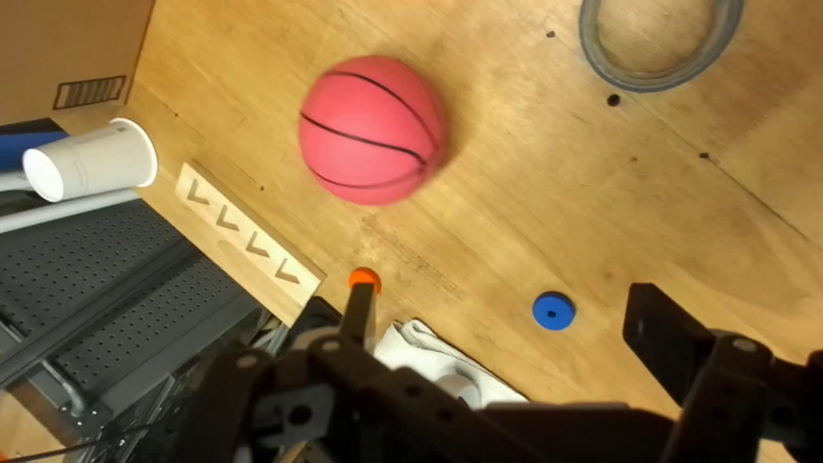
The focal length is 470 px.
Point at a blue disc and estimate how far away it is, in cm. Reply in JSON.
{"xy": [553, 310], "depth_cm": 44.1}
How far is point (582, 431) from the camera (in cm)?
8.9
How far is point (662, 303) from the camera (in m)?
0.141
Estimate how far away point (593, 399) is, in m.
0.471
